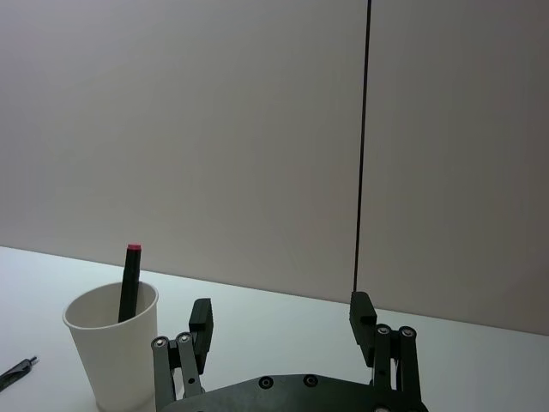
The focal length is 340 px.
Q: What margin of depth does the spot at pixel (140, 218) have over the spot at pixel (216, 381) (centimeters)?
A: About 23.9 centimetres.
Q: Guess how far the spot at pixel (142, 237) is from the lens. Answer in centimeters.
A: About 63.7 centimetres.
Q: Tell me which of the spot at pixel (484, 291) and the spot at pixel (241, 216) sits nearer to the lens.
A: The spot at pixel (484, 291).
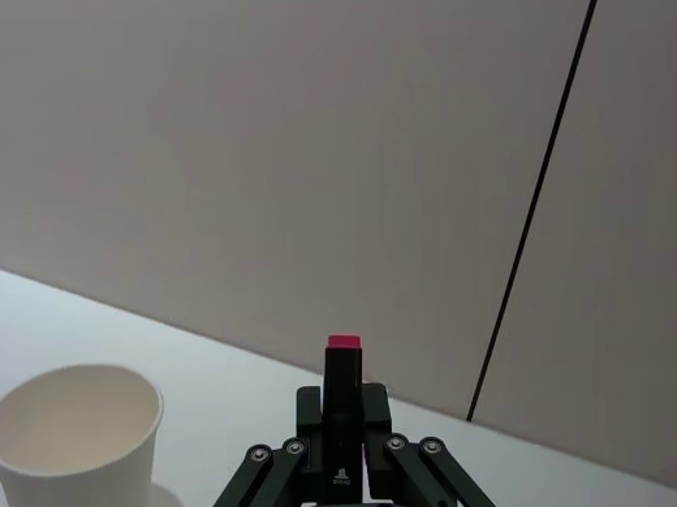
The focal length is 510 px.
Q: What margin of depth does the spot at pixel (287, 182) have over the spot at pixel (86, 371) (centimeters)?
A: About 15.4 centimetres.
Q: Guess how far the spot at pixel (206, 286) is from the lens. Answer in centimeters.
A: About 53.0 centimetres.
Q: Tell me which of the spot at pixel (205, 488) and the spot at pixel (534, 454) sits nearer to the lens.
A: The spot at pixel (205, 488).
